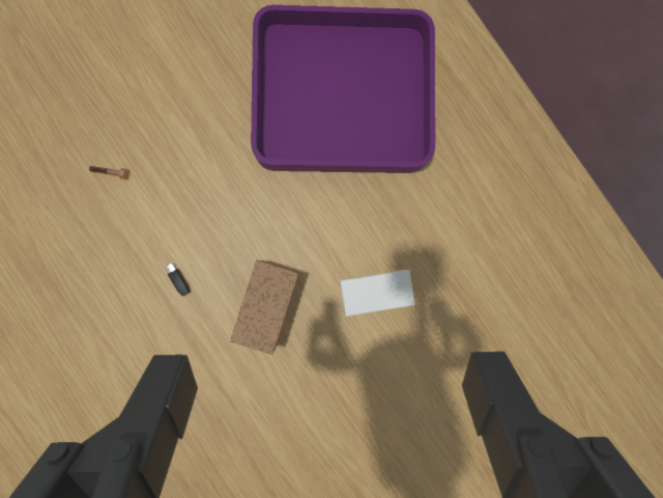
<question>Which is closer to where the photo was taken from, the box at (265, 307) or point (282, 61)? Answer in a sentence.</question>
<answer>The box at (265, 307) sits closer.</answer>
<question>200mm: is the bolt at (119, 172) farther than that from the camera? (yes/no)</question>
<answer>yes</answer>
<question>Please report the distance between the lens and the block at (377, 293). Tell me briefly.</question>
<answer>384mm.</answer>
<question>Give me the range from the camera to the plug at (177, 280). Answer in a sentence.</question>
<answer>I'd estimate 393mm.</answer>
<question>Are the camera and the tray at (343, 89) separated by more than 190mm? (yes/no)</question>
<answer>yes</answer>
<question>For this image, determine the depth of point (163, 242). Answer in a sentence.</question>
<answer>Point (163, 242) sits about 402mm away.</answer>
